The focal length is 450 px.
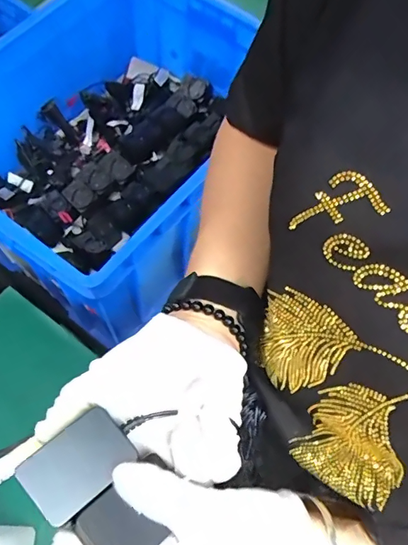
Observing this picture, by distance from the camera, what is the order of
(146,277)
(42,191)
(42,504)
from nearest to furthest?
1. (42,504)
2. (146,277)
3. (42,191)

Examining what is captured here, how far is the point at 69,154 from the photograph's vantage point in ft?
2.71

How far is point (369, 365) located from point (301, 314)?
4.6 centimetres

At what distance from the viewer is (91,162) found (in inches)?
32.32

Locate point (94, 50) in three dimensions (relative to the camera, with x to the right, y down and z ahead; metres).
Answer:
(-0.212, -0.423, 0.921)

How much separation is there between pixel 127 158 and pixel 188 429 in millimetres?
661

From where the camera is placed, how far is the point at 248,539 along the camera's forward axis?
23.0cm

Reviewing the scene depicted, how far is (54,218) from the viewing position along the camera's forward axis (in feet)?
2.54

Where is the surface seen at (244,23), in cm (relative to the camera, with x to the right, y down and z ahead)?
(6.6, -40.9, 80.3)

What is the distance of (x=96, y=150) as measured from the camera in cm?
85.3

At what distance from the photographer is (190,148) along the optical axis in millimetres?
854

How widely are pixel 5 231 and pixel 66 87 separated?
1.461 ft

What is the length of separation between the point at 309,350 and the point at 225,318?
72 mm

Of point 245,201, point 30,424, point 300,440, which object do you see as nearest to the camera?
point 300,440

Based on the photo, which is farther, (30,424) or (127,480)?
(30,424)

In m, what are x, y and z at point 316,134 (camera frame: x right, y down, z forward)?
(0.054, -0.065, 0.227)

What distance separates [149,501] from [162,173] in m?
0.67

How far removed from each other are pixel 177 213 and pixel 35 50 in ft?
1.34

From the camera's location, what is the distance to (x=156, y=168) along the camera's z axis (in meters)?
0.82

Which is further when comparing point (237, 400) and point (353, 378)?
point (237, 400)

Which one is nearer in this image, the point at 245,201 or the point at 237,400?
the point at 237,400

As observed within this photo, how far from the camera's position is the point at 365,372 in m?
0.22

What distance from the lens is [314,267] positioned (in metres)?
0.23
